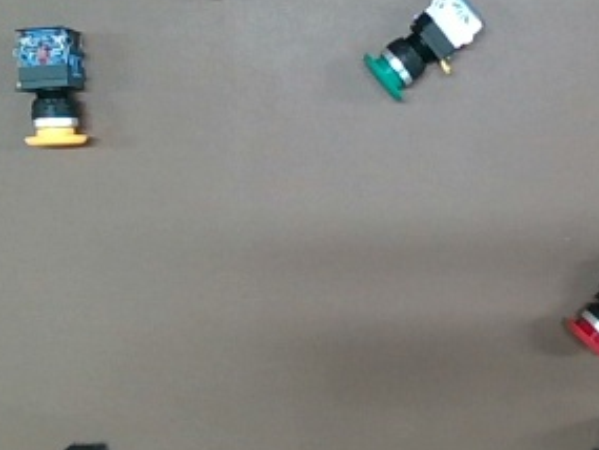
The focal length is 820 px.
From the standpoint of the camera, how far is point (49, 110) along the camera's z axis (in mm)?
561

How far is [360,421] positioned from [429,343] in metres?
0.077

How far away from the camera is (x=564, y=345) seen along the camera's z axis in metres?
0.568

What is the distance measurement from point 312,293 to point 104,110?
0.194 meters

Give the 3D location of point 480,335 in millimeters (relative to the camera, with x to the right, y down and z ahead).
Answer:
(129, 79, 575)

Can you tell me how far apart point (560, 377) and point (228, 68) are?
1.053 ft

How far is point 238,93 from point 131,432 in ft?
0.851

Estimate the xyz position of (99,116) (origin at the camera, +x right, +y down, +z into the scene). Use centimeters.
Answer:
(-13.7, -7.7, 58.7)

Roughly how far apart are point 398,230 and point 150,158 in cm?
18.1

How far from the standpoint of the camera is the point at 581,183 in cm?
54.7

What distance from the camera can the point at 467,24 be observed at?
1.692 ft

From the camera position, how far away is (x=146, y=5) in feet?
1.867

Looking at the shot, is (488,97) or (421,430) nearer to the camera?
(488,97)

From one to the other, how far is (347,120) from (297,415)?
21.6 cm

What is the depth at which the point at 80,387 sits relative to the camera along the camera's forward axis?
623 millimetres

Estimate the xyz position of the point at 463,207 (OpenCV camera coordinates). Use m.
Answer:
(0.115, -0.013, 0.561)

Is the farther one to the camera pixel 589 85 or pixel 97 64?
pixel 97 64

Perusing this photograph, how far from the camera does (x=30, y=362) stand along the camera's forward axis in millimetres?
625

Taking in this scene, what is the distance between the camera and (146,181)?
0.591 m

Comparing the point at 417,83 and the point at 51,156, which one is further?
the point at 51,156

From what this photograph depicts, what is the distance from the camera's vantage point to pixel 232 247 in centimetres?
59.0
